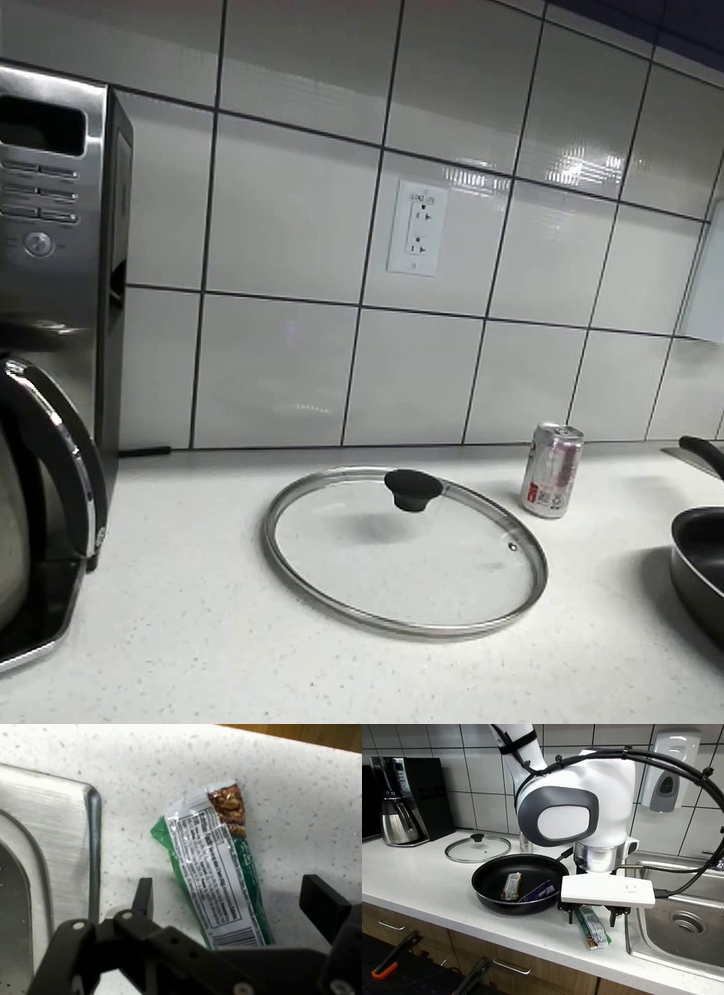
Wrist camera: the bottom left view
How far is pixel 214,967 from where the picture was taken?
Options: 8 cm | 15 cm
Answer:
8 cm
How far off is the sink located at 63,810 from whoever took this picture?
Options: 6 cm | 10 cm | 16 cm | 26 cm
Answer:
16 cm
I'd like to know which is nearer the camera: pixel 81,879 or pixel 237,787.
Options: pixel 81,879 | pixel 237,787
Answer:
pixel 237,787
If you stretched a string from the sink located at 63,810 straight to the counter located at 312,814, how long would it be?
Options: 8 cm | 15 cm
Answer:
15 cm
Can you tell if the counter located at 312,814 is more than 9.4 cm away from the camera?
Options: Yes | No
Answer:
Yes
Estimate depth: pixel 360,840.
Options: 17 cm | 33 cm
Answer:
17 cm
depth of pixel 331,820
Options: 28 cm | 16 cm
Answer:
16 cm
